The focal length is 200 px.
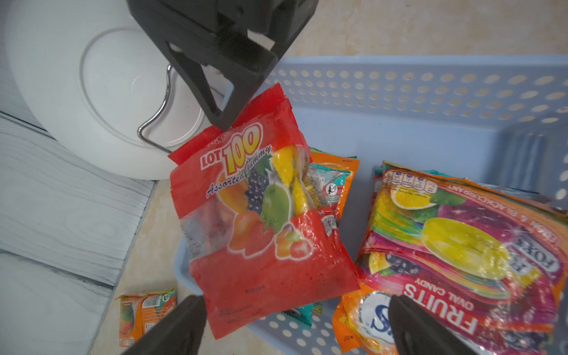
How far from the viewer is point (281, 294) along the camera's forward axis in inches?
5.38

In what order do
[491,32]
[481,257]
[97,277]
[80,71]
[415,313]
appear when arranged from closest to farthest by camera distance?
[415,313]
[481,257]
[80,71]
[491,32]
[97,277]

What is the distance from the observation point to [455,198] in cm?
14.8

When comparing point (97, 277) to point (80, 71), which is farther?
point (97, 277)

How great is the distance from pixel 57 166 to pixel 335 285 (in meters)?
0.400

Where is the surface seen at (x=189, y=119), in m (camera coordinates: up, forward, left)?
(0.074, 0.234, 0.119)

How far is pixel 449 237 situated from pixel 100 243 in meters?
0.511

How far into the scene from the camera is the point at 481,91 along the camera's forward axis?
0.160 meters

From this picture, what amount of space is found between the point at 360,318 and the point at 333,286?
49mm

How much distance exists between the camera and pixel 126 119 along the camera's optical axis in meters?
0.202

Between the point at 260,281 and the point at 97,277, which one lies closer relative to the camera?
the point at 260,281

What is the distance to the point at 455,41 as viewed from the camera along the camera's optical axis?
0.737 ft

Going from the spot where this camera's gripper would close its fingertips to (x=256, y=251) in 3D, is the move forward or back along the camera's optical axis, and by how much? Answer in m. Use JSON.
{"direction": "forward", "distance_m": 0.046}

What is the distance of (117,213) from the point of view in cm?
36.4

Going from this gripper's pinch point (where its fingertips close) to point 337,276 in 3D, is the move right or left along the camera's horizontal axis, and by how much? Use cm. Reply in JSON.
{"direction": "right", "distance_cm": 3.2}

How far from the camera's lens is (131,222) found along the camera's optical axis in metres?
0.389

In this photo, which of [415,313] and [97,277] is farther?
[97,277]

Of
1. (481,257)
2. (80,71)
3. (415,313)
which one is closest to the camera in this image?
(415,313)

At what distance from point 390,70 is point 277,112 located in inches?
4.30

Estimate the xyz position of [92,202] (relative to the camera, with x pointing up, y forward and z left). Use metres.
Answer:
(-0.023, 0.328, 0.329)

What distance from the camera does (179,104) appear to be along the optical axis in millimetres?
223

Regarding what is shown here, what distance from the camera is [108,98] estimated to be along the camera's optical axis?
0.191m

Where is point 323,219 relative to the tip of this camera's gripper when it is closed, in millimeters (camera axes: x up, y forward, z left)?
(28, 48, -24)

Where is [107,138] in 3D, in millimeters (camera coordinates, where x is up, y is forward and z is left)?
(47, 201, 186)

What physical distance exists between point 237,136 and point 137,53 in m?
0.133

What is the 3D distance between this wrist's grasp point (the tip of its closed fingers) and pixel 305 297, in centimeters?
4.7

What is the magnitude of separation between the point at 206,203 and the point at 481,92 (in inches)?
9.56
